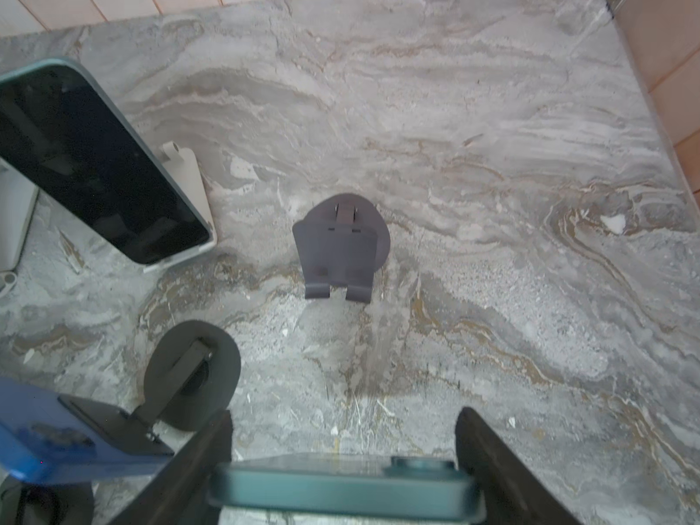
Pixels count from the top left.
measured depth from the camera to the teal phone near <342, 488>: 70 mm.
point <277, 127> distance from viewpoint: 311 mm.
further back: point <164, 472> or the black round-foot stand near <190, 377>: The black round-foot stand near <190, 377>.
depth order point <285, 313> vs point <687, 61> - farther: Point <687, 61>.
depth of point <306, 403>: 248 mm.
